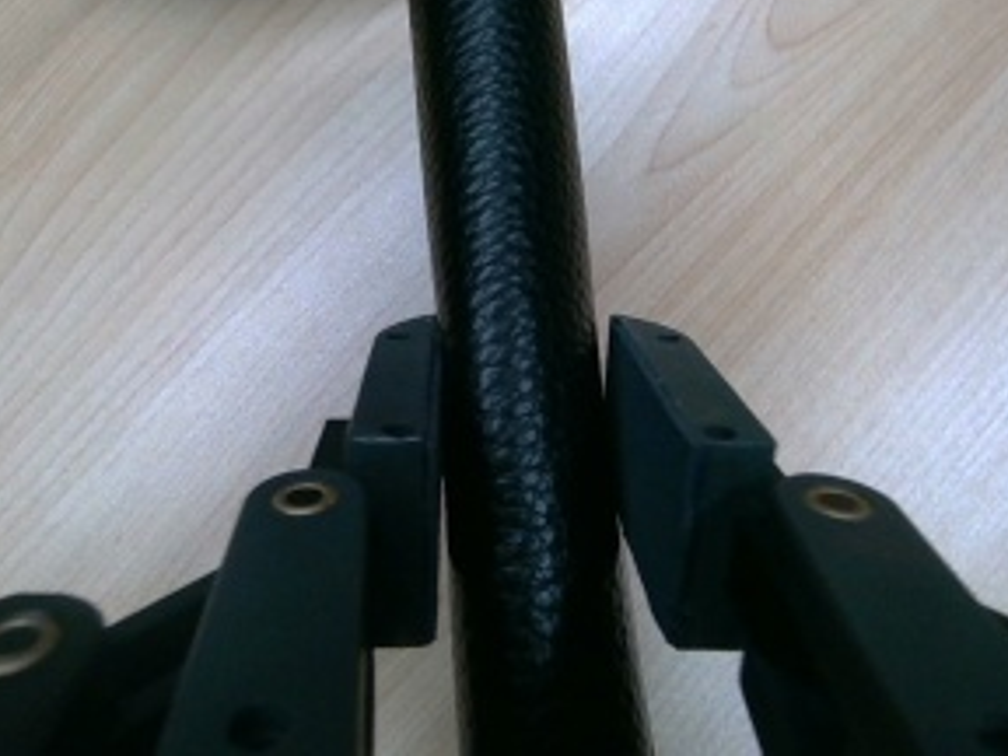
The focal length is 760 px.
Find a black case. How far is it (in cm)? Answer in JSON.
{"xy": [505, 267], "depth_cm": 9.7}
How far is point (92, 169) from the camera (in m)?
0.208
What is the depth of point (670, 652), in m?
0.163
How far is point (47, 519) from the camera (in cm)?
18.5
